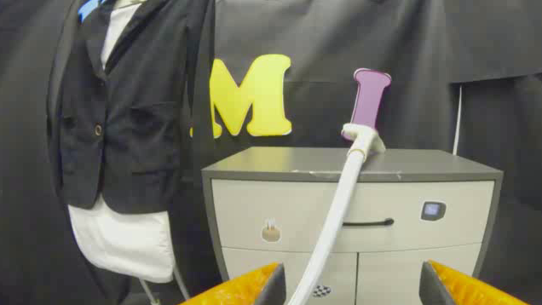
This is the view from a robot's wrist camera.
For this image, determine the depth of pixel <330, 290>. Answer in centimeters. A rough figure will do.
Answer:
44cm
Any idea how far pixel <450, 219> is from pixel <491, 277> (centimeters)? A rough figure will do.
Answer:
56cm
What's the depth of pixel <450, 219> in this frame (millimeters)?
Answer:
367mm
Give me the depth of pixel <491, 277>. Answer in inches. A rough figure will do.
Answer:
23in
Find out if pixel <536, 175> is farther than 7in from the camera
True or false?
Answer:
true
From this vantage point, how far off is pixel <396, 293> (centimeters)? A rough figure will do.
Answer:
41cm
